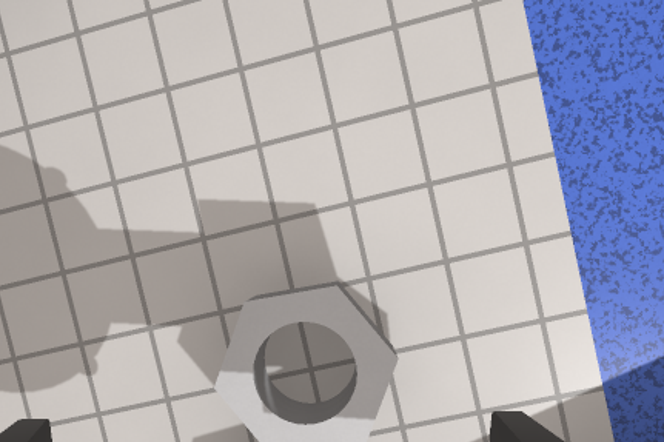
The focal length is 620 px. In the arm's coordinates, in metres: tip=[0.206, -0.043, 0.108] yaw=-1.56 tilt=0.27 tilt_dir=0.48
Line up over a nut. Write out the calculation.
Nut: pixel (284, 413)
Where the gripper would land: (291, 383)
Gap right in the image ≈ 0.000 m
Gap up in the image ≈ -0.004 m
Image right, in the arm's axes = (cos(yaw), sin(yaw)) = (cos(-1.56), sin(-1.56)) = (0.011, -1.000)
Image up, in the arm's axes = (-sin(yaw), cos(yaw)) = (1.000, 0.011)
Move = gap right × image right + gap up × image up = 0.000 × (0.011, -1.000) + (-0.004) × (1.000, 0.011) = (-0.004, 0.000) m
Target = tip + move = (0.206, -0.043) + (-0.004, 0.000) = (0.202, -0.043) m
Distance to move = √((-0.004)² + 0.000²) = 0.004 m
Lined up before moving (within 0.02 m)? 0.004 < 0.02, so yes
